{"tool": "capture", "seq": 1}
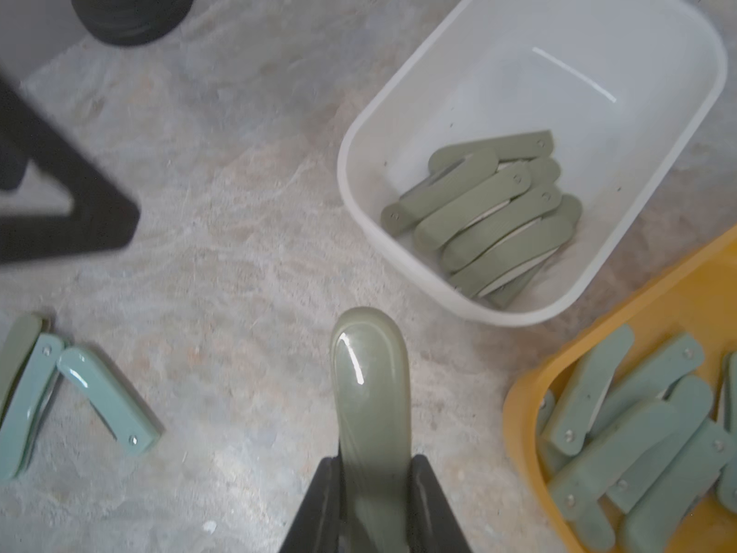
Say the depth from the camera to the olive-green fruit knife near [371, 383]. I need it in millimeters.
83

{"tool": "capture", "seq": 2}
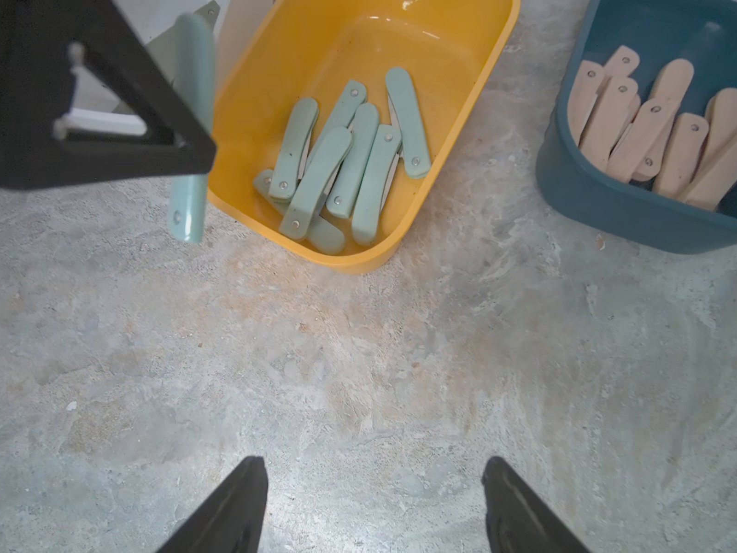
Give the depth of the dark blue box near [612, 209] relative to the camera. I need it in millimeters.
208

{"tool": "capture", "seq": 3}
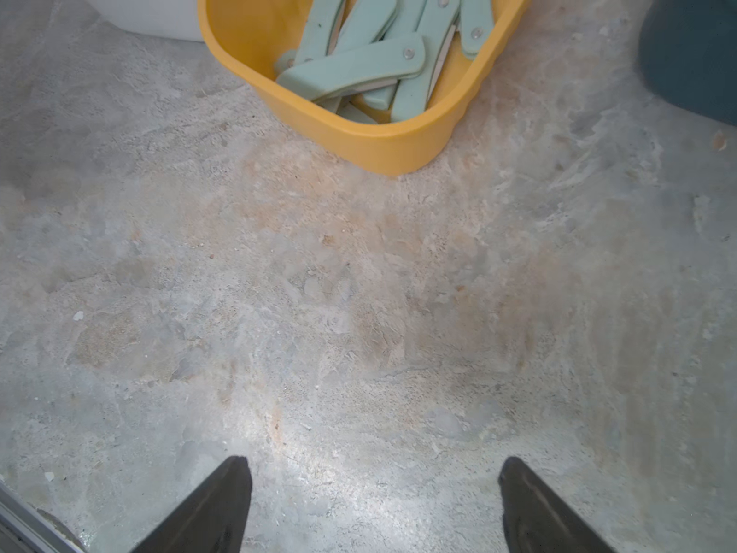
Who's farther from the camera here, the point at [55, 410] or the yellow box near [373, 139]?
point at [55, 410]

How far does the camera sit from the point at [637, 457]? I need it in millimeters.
167

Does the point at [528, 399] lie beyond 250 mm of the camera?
No

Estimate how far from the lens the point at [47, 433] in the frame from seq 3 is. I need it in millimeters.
234

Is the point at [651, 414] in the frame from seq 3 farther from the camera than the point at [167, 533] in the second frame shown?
No

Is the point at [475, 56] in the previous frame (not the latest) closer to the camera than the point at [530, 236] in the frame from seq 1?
No

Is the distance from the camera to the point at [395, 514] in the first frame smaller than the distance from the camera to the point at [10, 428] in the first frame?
Yes

